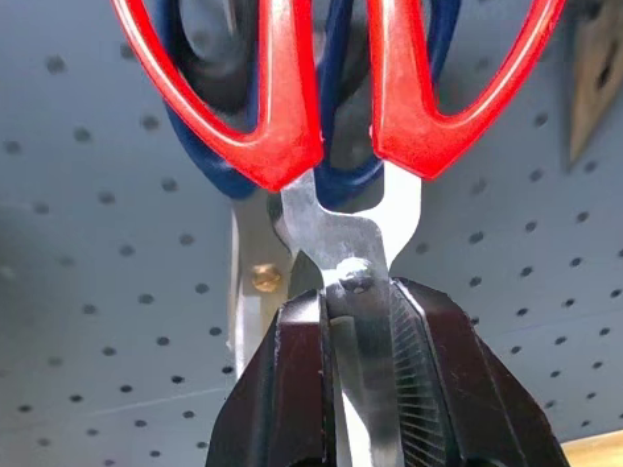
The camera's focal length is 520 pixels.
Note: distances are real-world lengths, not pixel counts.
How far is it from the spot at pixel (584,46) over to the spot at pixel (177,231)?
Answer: roughly 171 mm
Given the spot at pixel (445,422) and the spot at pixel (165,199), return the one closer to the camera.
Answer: the spot at pixel (445,422)
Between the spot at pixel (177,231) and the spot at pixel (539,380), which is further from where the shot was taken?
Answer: the spot at pixel (539,380)
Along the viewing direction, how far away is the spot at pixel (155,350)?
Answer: roughly 247 mm
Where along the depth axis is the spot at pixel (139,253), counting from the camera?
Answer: roughly 218 mm
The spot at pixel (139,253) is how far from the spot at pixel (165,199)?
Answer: roughly 28 mm
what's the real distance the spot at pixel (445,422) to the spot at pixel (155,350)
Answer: roughly 207 mm
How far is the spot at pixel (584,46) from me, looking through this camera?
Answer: roughly 193 mm
